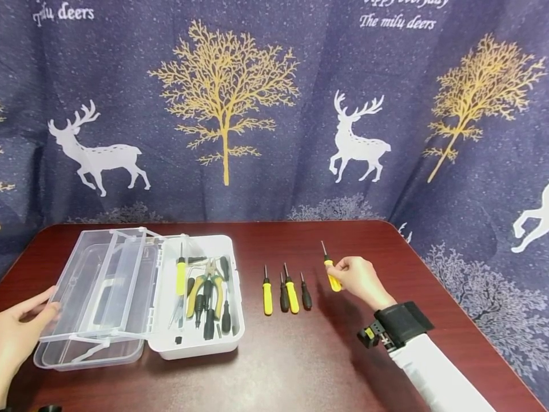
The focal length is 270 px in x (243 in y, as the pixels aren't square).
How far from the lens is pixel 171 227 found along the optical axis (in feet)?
2.421

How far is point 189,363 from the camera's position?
1.506 feet

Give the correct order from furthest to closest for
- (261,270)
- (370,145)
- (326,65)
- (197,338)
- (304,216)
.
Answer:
(304,216) > (370,145) > (261,270) > (326,65) > (197,338)

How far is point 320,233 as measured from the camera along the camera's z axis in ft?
2.668

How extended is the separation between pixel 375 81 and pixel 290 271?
0.510m

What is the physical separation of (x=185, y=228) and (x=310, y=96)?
0.492m

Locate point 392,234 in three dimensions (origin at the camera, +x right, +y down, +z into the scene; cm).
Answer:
(35.1, 9.6, 83.4)

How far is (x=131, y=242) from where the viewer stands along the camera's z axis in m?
0.556

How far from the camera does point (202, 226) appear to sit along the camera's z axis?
2.498ft

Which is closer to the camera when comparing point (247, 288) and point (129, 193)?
point (247, 288)

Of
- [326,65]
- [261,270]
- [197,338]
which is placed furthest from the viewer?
[261,270]

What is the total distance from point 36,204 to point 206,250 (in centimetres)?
43.0

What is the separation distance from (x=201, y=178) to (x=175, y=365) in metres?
0.444

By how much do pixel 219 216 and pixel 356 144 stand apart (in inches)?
16.71

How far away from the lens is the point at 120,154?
0.589 meters

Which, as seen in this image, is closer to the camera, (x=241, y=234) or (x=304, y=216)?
(x=241, y=234)

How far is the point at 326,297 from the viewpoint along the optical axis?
60.3cm

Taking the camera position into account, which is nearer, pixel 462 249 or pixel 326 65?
pixel 326 65

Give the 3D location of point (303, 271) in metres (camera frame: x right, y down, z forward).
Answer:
(0.068, 0.176, 0.658)

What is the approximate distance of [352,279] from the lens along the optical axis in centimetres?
49.0

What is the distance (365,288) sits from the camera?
466mm

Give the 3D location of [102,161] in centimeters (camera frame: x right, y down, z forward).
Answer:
(-38.5, -11.0, 57.3)

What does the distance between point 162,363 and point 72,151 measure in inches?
19.19
